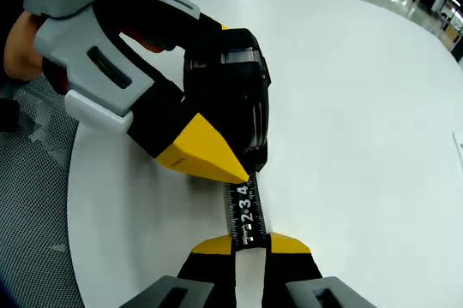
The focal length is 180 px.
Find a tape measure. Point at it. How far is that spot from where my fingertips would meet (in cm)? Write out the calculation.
Where the fingertips would meet: pixel (256, 226), depth ≈ 12.5 cm
Tape measure: pixel (246, 220), depth ≈ 10.9 cm
Ahead = object depth − fingertip depth = 10.9 − 12.5 = -1.6 cm
Right of the fingertips ≈ -0.7 cm
Down from the fingertips ≈ -1.3 cm
Total distance = √(ahead² + right² + down²) = √((-1.6)² + (-0.7)² + (-1.3)²) = 2.2 cm
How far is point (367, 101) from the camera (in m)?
0.171
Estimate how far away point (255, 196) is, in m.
0.114
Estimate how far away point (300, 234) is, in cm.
12.4
